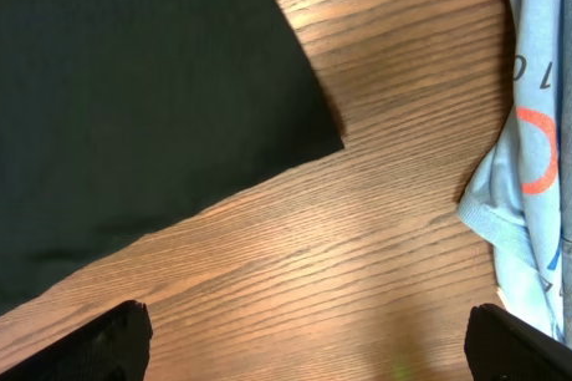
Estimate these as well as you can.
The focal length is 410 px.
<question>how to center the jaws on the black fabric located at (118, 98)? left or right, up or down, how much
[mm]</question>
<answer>left by 128; up by 6</answer>
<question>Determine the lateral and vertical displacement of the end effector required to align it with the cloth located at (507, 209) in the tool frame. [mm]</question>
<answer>right by 128; down by 56</answer>
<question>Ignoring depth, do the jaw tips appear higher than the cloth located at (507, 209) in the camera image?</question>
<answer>no</answer>
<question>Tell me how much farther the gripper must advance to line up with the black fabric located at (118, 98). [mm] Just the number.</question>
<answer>195</answer>
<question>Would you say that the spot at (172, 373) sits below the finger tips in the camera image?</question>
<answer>yes</answer>
